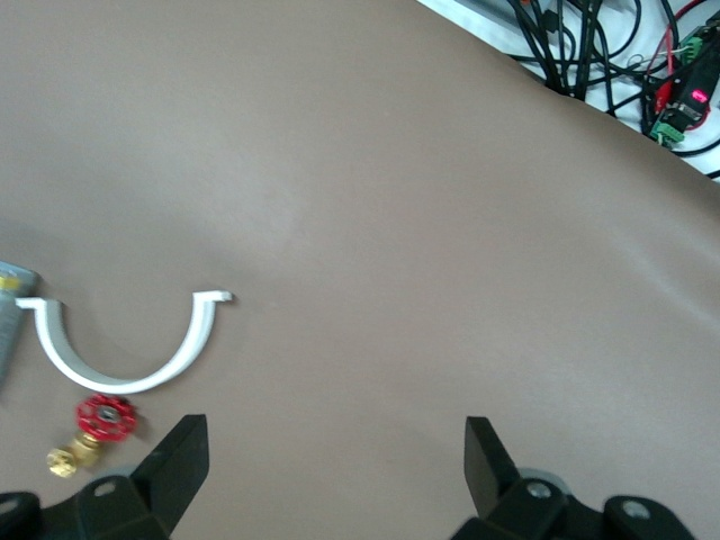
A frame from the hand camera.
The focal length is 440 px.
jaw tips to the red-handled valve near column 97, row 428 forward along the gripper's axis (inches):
8
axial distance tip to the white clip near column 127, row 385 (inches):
9
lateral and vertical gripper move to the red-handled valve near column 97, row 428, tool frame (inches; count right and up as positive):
[-9, -4]
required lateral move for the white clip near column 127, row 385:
left
